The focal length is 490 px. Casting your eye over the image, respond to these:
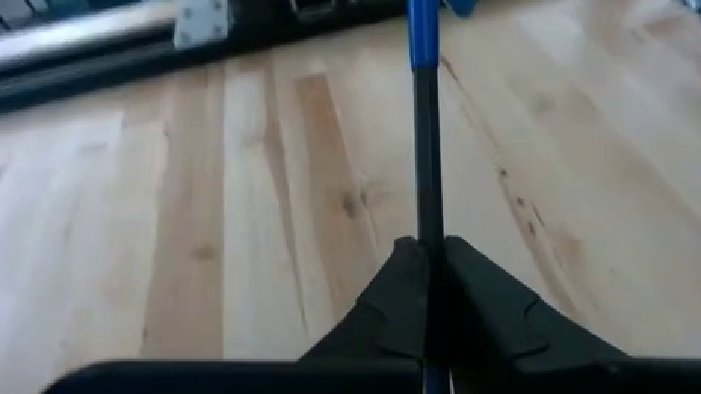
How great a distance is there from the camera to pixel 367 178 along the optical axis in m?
0.321

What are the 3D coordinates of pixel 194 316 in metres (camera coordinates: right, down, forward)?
(-0.084, 0.064, 0.275)

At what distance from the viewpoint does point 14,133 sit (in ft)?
1.445

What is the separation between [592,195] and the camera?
0.275 metres

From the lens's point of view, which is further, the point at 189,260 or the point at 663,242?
the point at 189,260

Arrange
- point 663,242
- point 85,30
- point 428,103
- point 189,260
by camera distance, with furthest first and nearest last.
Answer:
point 85,30 → point 189,260 → point 663,242 → point 428,103

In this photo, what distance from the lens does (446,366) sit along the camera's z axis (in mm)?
92

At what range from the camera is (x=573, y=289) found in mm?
239

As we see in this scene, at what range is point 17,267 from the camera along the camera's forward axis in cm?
32.8

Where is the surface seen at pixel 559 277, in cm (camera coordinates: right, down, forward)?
(10.8, 4.1, 24.5)

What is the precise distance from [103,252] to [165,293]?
0.206ft

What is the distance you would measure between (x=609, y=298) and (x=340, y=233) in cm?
14.9

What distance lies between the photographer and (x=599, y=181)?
0.920ft

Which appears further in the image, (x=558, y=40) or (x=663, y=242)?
(x=558, y=40)

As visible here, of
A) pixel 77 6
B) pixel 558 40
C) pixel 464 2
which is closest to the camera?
pixel 464 2

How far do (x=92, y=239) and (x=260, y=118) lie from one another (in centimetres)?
14.2

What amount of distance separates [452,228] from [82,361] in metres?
0.209

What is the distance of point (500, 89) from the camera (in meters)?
0.357

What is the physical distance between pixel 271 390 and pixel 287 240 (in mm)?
264

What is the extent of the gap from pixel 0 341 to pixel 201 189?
136 mm

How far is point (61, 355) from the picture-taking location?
0.903 feet

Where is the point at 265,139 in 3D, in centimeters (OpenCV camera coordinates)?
(-6.2, -4.3, 36.9)

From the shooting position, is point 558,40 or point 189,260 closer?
point 189,260
